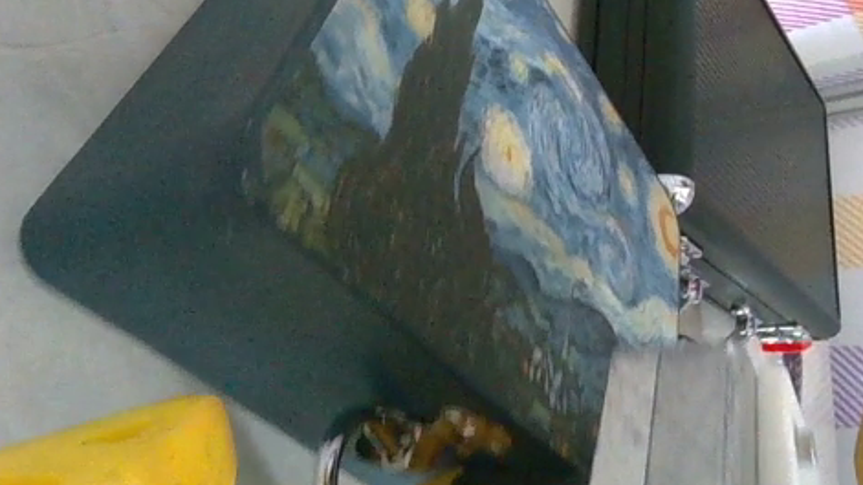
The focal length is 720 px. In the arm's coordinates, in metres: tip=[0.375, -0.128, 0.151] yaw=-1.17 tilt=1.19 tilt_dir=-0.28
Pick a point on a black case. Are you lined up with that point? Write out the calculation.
Black case: pixel (684, 43)
Going straight down, the gripper lands at: (293, 434)
Offset right in the image ~ 0.216 m
Offset up in the image ~ 0.177 m
Image right, in the arm's axes = (cos(yaw), sin(yaw)) = (cos(-1.17), sin(-1.17)) = (0.390, -0.921)
Image up, in the arm's axes = (-sin(yaw), cos(yaw)) = (0.921, 0.390)
Move = offset right * image right + offset up * image up = 0.216 * (0.390, -0.921) + 0.177 * (0.921, 0.390) = (0.247, -0.130) m
Target = tip + move = (0.375, -0.128) + (0.247, -0.130) = (0.622, -0.258) m
Distance to move = sqrt(0.247**2 + (-0.130)**2) = 0.279 m
Lined up (within 0.02 m)? 0.279 >= 0.02, so no
